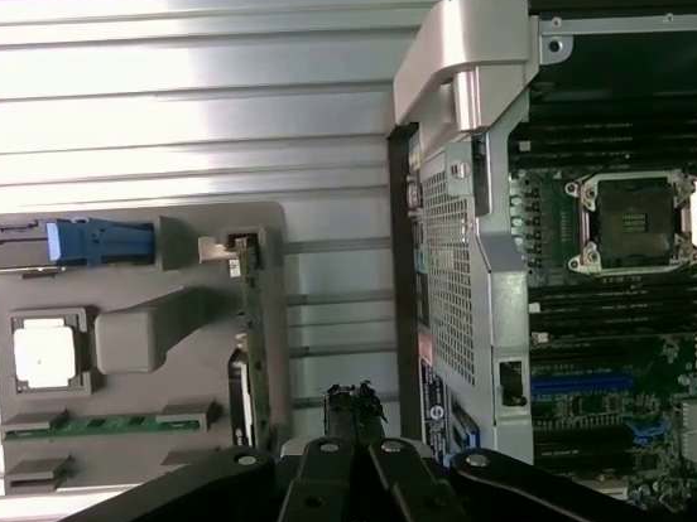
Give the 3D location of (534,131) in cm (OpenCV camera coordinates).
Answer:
(13.4, -9.3, 36.3)

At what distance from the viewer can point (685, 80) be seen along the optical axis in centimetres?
33.3

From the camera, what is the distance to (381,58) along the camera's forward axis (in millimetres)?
375

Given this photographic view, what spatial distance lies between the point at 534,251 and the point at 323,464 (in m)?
0.309

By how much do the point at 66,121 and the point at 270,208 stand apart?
0.168 metres

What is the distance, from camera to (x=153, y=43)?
0.364 m

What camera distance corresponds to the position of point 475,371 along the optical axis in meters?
0.242

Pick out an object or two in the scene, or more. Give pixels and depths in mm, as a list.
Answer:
- empty processor socket [633,217]: 373 mm
- green memory stick [102,426]: 347 mm
- gpu [249,317]: 299 mm

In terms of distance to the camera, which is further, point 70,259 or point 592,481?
point 592,481

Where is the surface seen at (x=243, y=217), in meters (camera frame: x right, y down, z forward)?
(-0.079, -0.033, 0.369)

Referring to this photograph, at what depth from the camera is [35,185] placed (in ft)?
1.191

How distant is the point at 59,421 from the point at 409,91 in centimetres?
33.3

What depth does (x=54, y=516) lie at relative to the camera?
0.371 m

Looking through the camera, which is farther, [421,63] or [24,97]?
[24,97]

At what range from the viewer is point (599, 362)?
37.6cm

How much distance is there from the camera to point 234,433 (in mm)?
300

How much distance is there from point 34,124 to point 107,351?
0.233 metres
